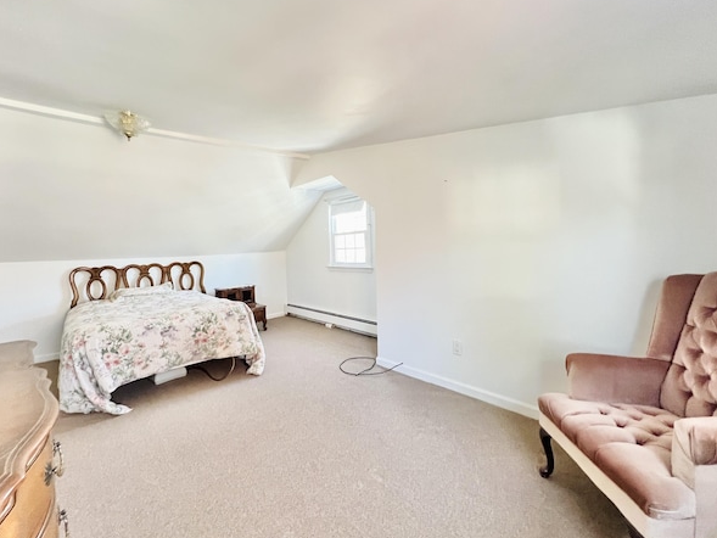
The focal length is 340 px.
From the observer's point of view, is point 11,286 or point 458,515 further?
point 11,286

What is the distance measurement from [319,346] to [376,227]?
172 cm

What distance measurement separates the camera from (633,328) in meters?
1.95

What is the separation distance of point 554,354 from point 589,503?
34.9 inches

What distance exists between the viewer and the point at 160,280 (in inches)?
172

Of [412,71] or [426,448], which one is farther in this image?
[426,448]

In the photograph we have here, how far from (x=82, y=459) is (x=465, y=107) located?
3.14 metres

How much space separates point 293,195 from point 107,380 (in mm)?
2811

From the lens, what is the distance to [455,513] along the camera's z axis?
154 cm

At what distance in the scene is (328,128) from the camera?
2.63 m

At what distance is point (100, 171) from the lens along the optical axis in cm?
296

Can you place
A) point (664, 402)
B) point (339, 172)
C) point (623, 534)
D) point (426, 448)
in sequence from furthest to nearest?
point (339, 172), point (426, 448), point (664, 402), point (623, 534)

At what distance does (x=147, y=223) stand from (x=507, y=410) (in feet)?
13.1

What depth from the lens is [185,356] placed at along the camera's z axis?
2.96 m

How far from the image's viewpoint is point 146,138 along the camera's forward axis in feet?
9.45

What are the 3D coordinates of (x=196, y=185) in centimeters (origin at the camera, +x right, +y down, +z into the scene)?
(-169, -87, 357)

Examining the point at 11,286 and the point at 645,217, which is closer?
the point at 645,217

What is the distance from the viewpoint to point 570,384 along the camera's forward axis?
174cm

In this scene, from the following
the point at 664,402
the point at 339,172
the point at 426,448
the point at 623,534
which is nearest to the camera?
the point at 623,534

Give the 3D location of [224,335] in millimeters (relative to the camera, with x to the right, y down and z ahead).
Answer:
(-1249, 623, 3156)

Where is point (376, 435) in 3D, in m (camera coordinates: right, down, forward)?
(0.12, 1.09, 2.18)

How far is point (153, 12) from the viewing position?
1.26 m

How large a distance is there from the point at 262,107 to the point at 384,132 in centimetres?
95
